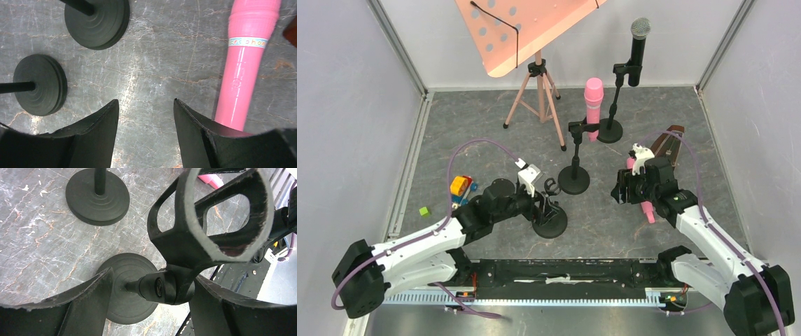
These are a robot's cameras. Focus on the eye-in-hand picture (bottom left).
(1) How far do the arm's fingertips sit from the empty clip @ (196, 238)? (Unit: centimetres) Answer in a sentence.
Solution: The empty clip @ (196, 238) lies roughly 10.4 cm from the fingertips.
